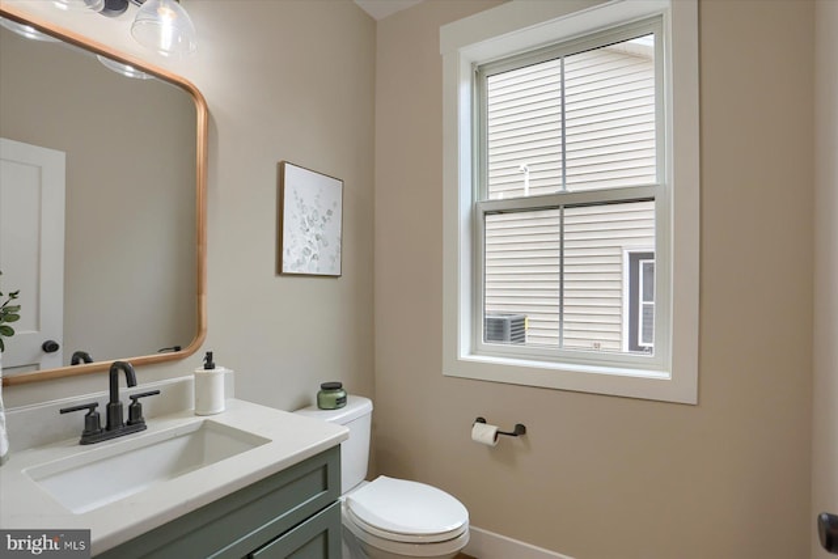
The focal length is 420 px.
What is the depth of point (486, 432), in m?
1.781
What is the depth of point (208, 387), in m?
1.249
